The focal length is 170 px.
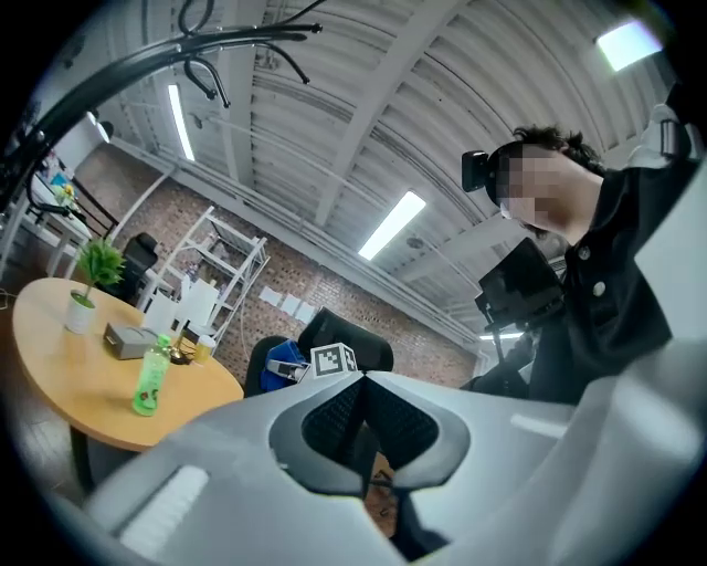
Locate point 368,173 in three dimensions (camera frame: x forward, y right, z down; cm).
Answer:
(175.8, 12.4, -134.1)

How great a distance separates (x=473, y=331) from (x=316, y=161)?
15.406 ft

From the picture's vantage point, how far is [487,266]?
2121 millimetres

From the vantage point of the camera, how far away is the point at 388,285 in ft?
9.564

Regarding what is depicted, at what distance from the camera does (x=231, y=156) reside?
1706 mm

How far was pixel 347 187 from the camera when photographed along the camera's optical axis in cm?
201.6

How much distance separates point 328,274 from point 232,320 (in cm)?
171.0

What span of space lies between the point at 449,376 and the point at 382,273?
2952mm

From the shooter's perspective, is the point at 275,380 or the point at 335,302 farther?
the point at 335,302

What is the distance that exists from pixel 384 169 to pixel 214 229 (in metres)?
2.790

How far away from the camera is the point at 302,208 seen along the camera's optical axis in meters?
2.733

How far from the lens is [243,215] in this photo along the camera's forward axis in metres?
2.526

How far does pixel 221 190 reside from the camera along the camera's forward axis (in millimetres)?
2430

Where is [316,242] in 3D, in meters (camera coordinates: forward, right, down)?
(2.706, -0.694, -0.728)

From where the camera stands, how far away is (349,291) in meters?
2.971

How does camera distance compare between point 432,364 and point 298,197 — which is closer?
point 298,197

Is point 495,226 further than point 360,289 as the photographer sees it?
No

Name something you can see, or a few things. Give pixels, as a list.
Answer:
- ribbed ceiling (331, 112)
